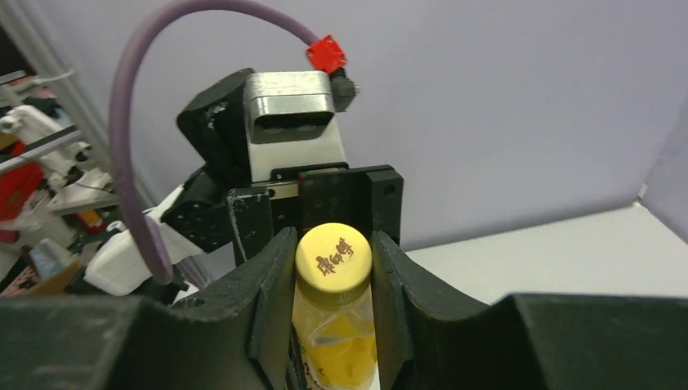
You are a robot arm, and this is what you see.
Estimate depth: the yellow cap seen at (333, 253). Report lengths in cm. About 13 centimeters
Now find how far point (303, 202) is from the yellow cap seen at (333, 253). Report lengths in cm. About 8 centimeters
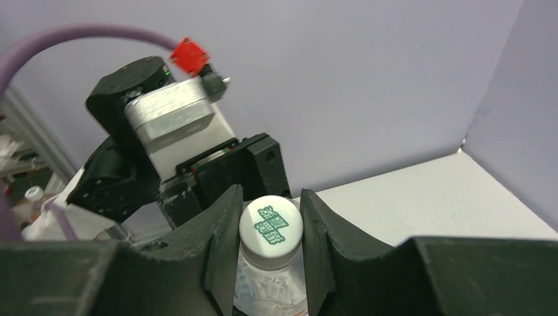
Estimate depth: point (472, 194). Report lengths in cm. About 78 centimeters
Now find how far point (494, 49) is from the white cap seen at (271, 227). Report lengths in cm. About 83 centimeters
